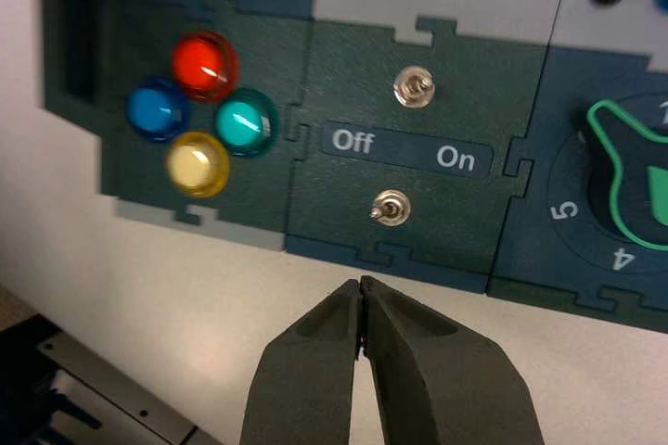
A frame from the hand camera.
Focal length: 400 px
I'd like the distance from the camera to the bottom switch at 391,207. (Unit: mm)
Maybe 181 millimeters.
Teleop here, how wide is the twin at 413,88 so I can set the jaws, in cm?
Somewhere near 1.8 centimeters.
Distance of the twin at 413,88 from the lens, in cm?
Estimated at 17.0 centimeters.
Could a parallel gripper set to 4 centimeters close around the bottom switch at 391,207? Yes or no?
Yes.
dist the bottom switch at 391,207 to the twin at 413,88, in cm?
Best guess: 5.3 centimeters.
